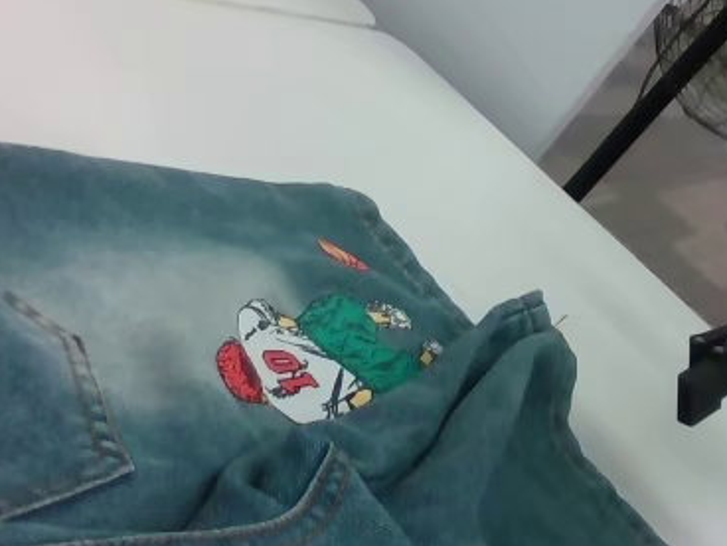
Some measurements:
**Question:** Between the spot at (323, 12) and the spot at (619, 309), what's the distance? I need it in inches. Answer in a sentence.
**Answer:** The direct distance between the spot at (323, 12) and the spot at (619, 309) works out to 12.2in.

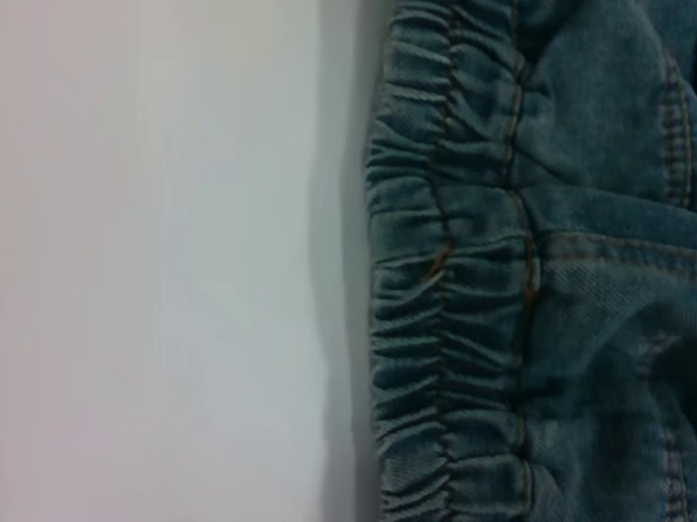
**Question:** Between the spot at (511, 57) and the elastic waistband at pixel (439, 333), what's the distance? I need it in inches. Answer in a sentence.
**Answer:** The direct distance between the spot at (511, 57) and the elastic waistband at pixel (439, 333) works out to 3.5in.

